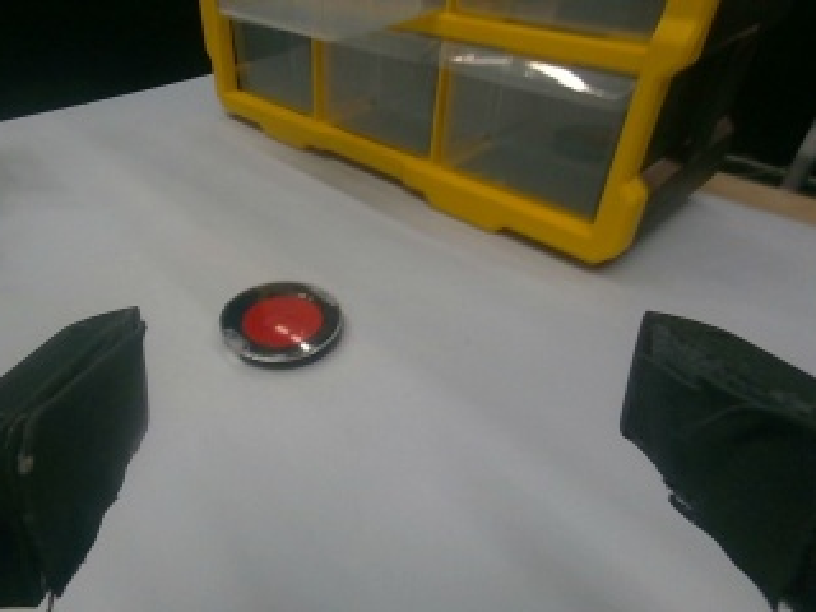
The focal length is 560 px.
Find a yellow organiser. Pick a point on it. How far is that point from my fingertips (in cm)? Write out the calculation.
Where the fingertips would meet: at (371, 337), depth ≈ 11.2 cm
Yellow organiser: at (534, 108), depth ≈ 31.1 cm
Forward = object depth − fingertip depth = 31.1 − 11.2 = 19.9 cm
Right of the fingertips ≈ 10.7 cm
Down from the fingertips ≈ -11.8 cm
Total distance = √(forward² + right² + down²) = √(19.9² + 10.7² + (-11.8)²) = 25.5 cm
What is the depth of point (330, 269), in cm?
32.9
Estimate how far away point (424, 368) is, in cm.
26.1
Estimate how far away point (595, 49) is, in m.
0.269
